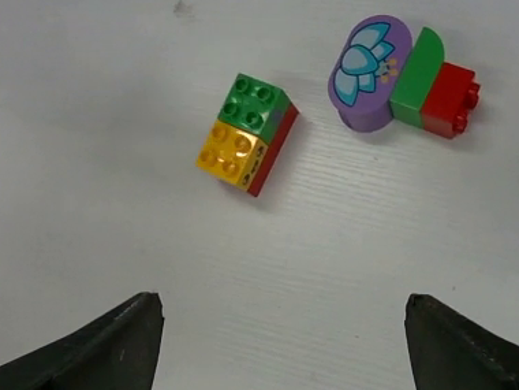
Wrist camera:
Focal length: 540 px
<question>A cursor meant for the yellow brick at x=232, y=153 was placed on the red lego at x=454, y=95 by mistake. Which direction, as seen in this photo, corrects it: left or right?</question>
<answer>left</answer>
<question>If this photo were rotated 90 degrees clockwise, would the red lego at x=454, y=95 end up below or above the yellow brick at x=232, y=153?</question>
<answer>below</answer>
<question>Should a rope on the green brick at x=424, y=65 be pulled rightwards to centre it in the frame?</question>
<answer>no</answer>
